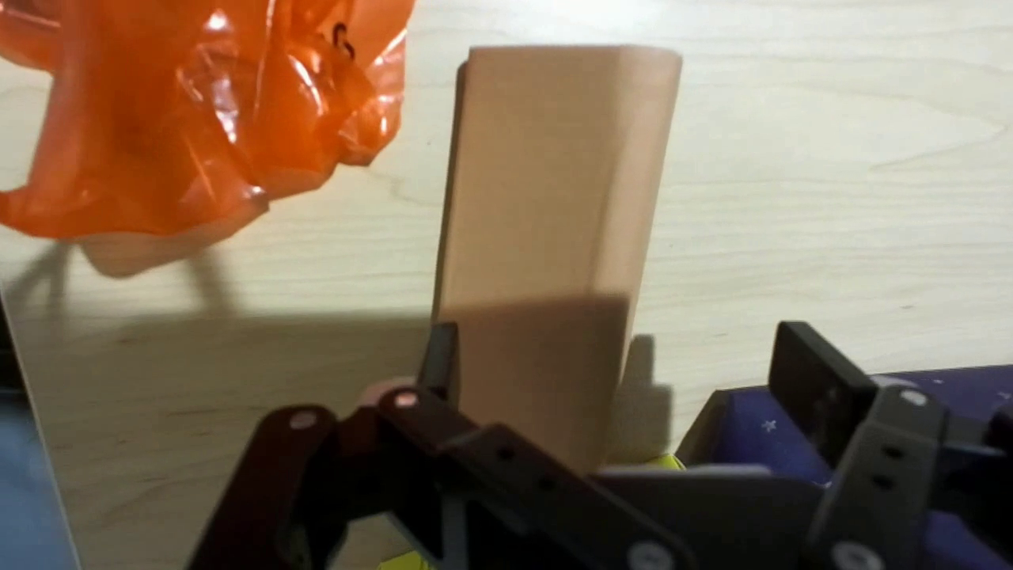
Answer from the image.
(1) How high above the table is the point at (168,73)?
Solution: Approximately 3.3 cm
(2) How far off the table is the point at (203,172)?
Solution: Approximately 3.1 cm
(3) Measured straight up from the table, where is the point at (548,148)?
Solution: Approximately 4.3 cm
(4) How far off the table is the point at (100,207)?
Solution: Approximately 5.5 cm
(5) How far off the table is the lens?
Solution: Approximately 20.6 cm
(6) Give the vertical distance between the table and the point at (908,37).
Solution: Approximately 0.0 cm
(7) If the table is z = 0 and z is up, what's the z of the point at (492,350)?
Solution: Approximately 3.5 cm
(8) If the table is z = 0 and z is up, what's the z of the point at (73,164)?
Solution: Approximately 5.7 cm
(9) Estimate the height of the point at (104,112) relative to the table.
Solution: Approximately 4.5 cm
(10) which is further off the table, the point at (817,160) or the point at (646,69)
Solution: The point at (646,69)
